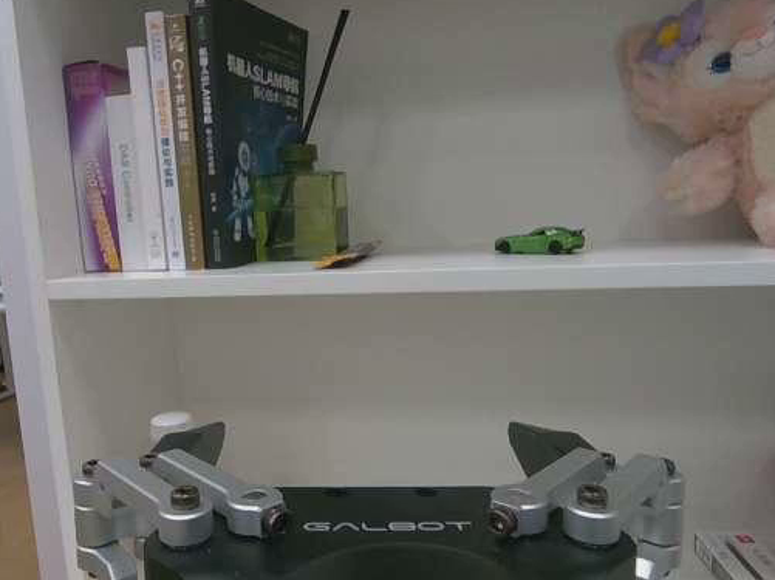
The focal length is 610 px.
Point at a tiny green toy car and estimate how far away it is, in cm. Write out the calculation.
Location: (539, 240)
Endpoints: (495, 240), (587, 240)
Size in the image = 587 - 495 = 92 px
Real size ~ 8.2 cm
Distance = focal length * real size / size in the image = 610 * 8.2 / 92 = 54.4 cm
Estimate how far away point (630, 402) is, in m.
0.705
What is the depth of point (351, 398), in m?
0.775
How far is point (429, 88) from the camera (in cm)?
69.8
